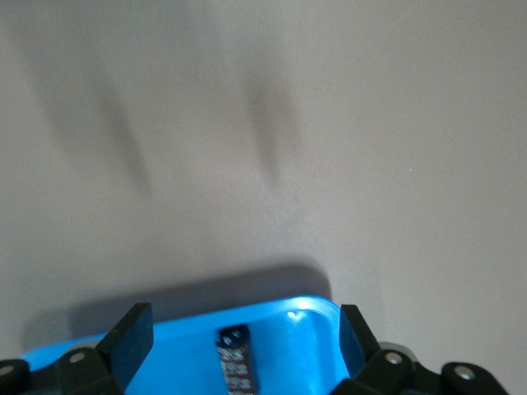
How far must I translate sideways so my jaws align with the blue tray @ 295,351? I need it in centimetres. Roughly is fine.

right by 4

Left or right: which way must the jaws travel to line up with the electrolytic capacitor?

left

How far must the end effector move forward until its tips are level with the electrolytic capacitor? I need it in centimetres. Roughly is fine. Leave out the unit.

8

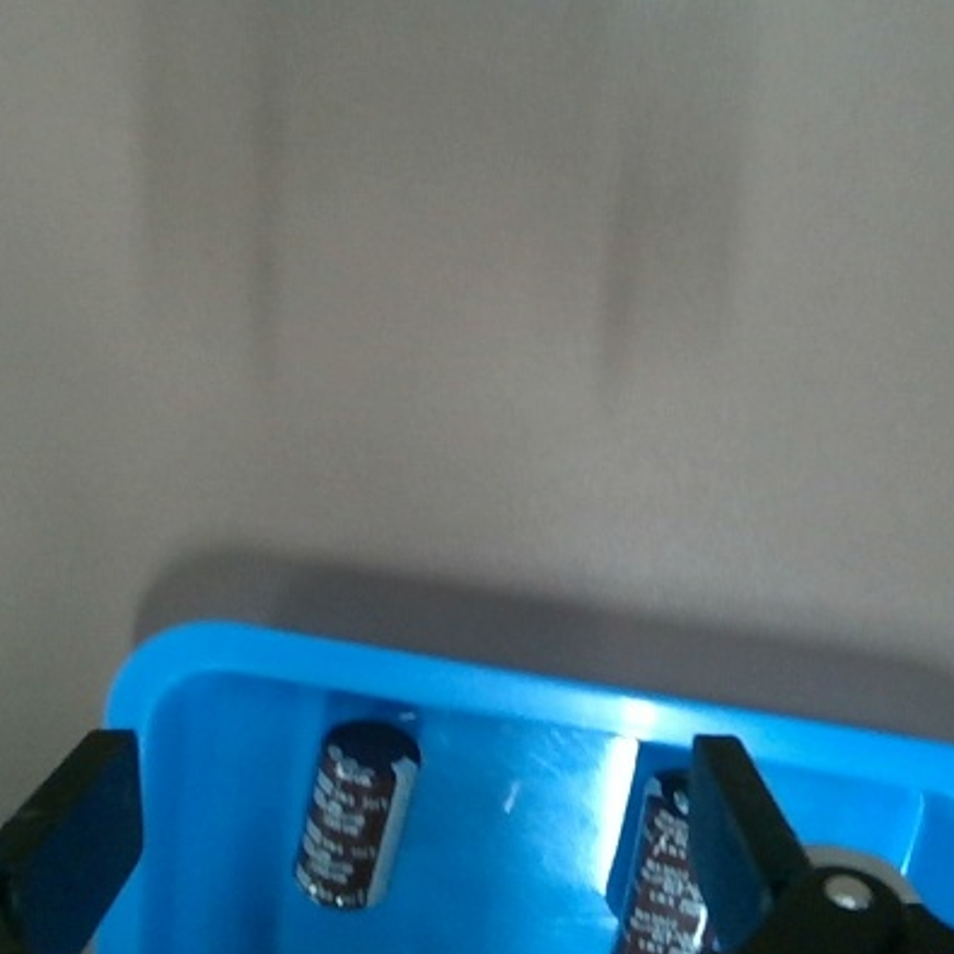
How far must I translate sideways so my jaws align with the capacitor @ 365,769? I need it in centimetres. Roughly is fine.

left by 2

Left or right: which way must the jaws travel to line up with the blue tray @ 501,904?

right

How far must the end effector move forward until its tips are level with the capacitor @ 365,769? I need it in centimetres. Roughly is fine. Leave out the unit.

10

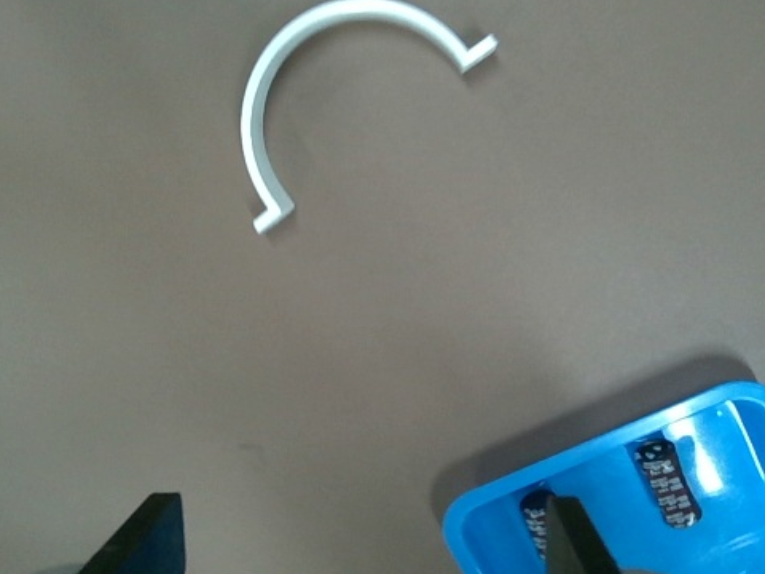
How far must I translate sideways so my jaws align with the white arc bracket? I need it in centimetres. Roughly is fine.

left by 2

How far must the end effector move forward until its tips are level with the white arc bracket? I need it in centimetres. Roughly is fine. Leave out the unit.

24

